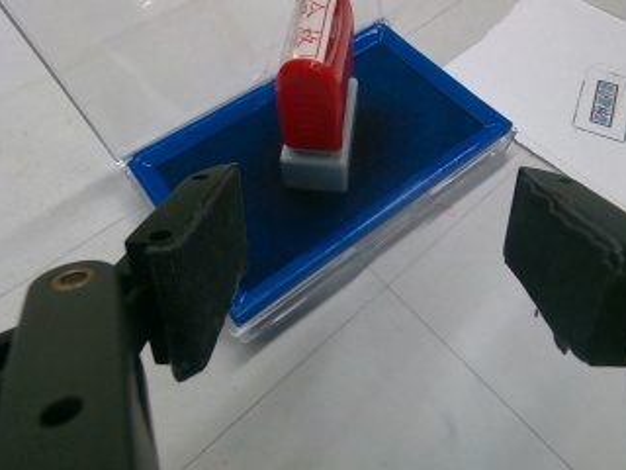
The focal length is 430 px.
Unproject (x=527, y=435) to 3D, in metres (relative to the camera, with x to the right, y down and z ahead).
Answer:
(0.068, 0.064, 0.128)

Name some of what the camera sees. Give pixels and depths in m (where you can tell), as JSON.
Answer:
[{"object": "clear lid", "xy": [159, 59]}, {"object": "small printed box", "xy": [607, 96], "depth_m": 0.190}, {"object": "red stamp", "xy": [317, 93], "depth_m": 0.129}]

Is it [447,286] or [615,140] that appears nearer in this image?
[447,286]

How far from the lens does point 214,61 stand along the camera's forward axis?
219 mm

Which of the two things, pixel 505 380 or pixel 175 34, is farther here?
pixel 175 34

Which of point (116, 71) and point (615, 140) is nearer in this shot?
point (615, 140)

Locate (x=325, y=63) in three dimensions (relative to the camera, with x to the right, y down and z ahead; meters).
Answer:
(0.004, -0.050, 0.124)

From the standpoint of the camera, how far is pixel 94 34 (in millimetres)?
234

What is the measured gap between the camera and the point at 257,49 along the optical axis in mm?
221

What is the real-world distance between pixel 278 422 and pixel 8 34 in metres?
0.246

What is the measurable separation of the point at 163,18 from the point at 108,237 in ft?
0.442

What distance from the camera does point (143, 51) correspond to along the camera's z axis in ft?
0.740

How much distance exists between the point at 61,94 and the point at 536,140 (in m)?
0.224

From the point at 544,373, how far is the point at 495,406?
0.070 feet

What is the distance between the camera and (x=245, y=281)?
0.477 ft

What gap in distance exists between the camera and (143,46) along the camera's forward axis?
8.96 inches

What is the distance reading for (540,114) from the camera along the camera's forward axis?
0.188 m

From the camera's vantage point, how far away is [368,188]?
0.522 ft
